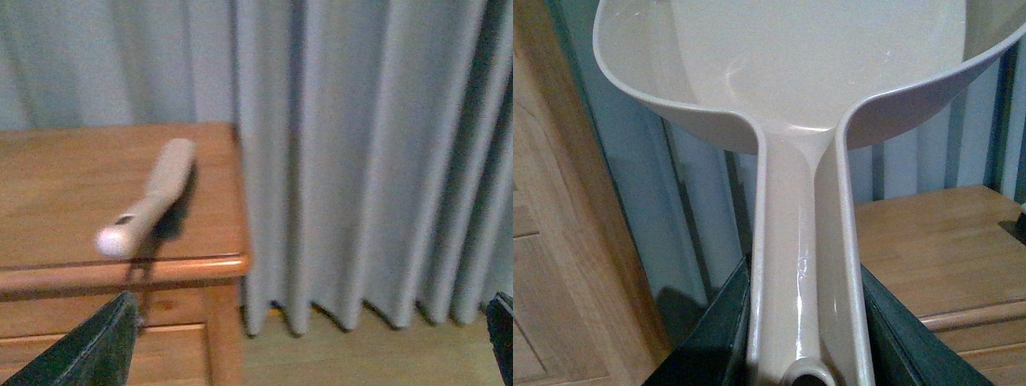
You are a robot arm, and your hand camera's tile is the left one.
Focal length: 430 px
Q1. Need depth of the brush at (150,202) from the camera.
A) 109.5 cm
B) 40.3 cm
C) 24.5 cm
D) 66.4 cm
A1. B

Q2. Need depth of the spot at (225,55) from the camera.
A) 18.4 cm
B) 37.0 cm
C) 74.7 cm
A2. C

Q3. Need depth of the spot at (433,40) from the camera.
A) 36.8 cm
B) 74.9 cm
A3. B

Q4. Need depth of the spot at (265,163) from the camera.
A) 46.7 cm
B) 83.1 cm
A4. B

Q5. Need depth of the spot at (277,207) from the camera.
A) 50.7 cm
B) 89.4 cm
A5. B

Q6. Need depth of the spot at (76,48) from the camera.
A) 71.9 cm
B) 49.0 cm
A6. A

